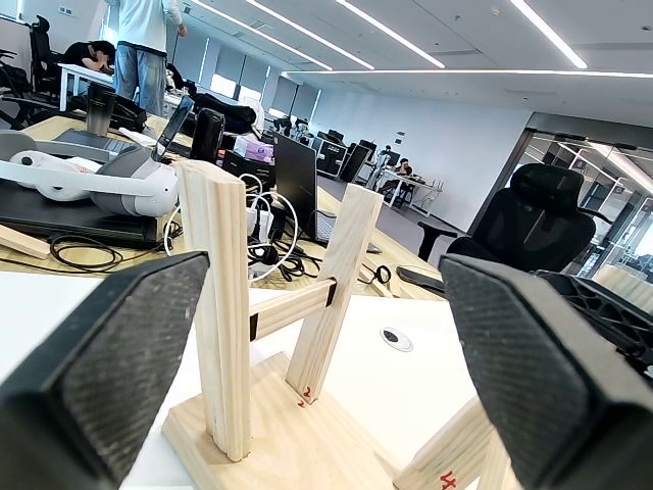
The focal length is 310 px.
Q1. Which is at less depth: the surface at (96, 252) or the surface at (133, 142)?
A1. The surface at (96, 252)

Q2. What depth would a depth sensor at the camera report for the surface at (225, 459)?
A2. Around 230 mm

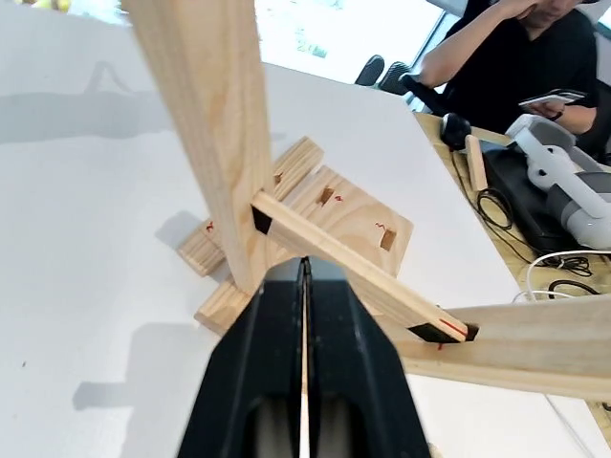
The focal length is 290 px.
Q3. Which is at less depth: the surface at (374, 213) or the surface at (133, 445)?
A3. The surface at (133, 445)

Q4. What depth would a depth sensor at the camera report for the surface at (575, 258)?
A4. Around 491 mm

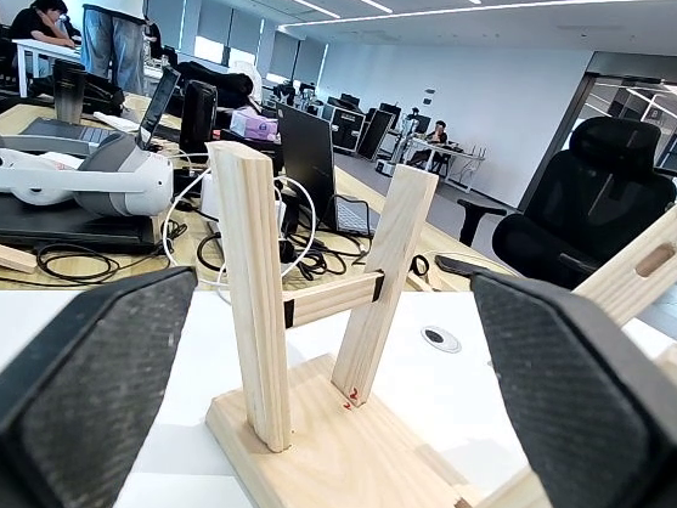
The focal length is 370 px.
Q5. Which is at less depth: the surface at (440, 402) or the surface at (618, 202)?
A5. The surface at (440, 402)

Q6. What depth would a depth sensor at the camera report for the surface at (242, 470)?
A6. Around 260 mm

